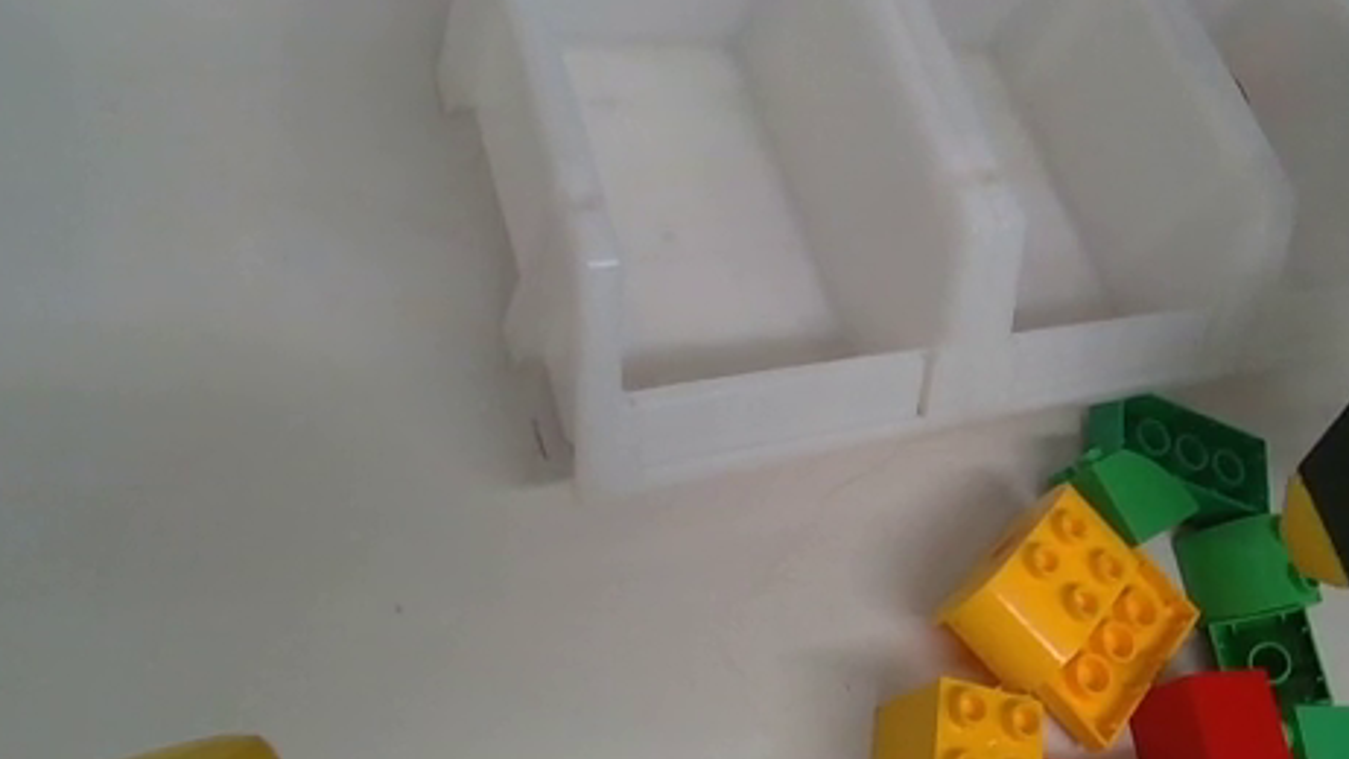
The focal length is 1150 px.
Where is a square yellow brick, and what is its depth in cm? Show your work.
Position in the image: (1055, 573)
Edges: (979, 659), (1106, 526)
Size in pixels = √((1106 - 979)² + (659 - 526)²) = 184 px
Actual size ≈ 5.5 cm
Distance = focal length · actual size / size in pixels = 1150 · 5.5 / 184 = 34.4 cm
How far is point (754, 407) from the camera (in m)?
0.30
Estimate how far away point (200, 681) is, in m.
0.26
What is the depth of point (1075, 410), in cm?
41.1
